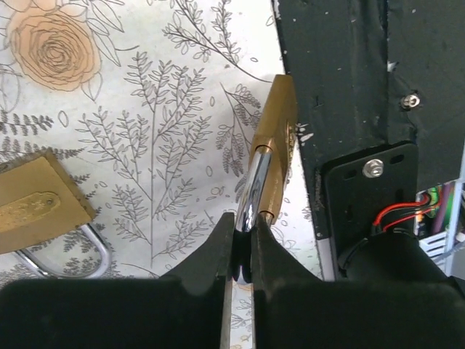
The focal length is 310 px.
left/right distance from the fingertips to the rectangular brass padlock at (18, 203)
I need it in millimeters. 129 millimeters to the left
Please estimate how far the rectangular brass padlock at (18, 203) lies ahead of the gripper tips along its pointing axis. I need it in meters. 0.021 meters
